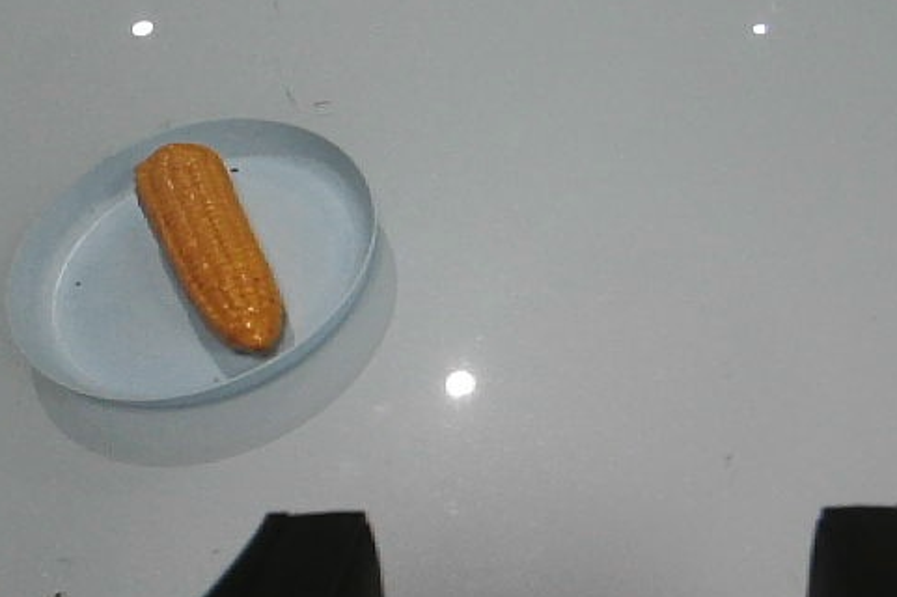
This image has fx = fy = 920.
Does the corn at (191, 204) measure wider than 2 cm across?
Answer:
Yes
